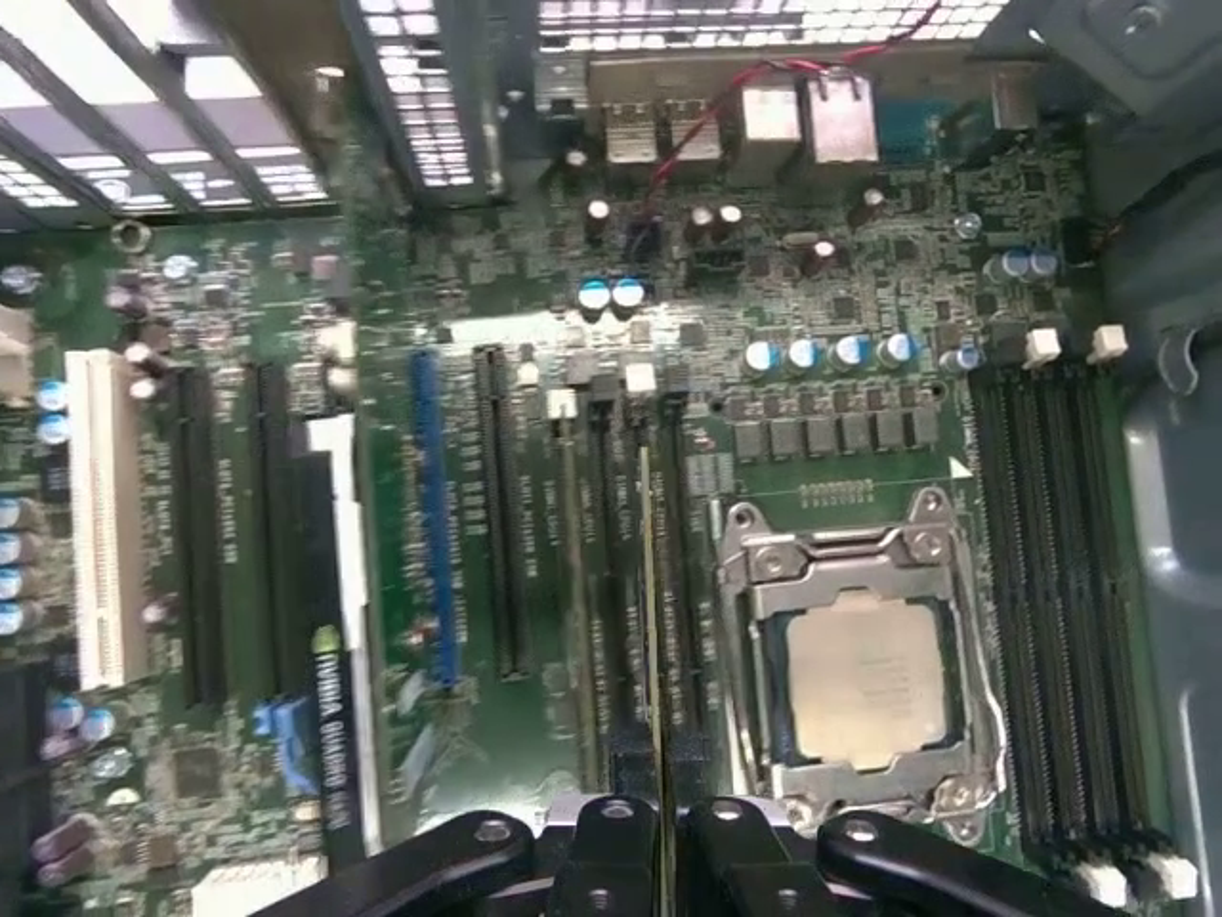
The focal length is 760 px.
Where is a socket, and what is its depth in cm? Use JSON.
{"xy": [772, 562], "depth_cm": 21.1}
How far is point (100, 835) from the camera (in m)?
0.197
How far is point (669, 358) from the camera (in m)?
0.217
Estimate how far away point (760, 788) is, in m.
0.208
